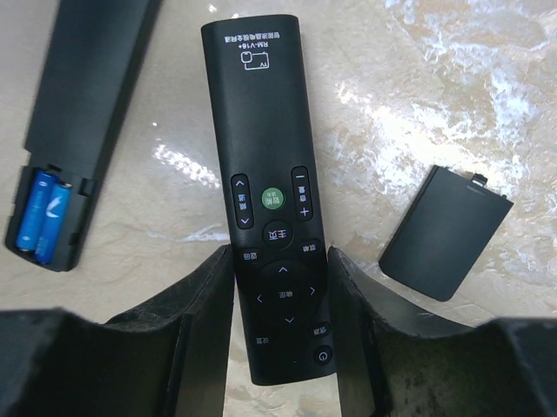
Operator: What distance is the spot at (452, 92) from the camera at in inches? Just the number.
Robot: 5.8
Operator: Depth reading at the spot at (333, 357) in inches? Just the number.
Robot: 5.6
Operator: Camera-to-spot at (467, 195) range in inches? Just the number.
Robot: 5.9
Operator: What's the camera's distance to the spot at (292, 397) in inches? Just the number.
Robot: 7.4
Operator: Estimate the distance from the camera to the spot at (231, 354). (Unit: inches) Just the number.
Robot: 7.3
